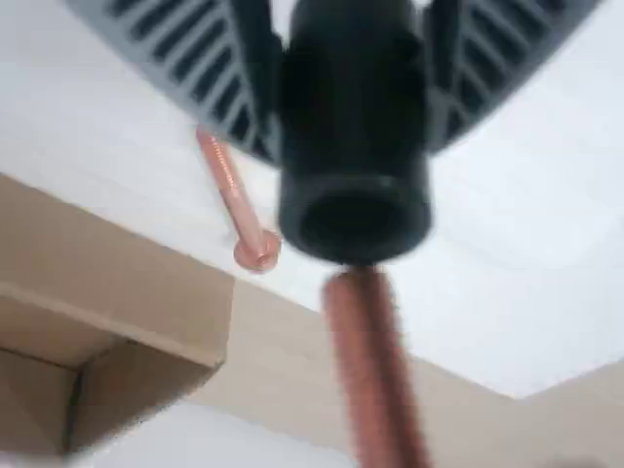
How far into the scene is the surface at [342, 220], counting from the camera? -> Approx. 123 mm
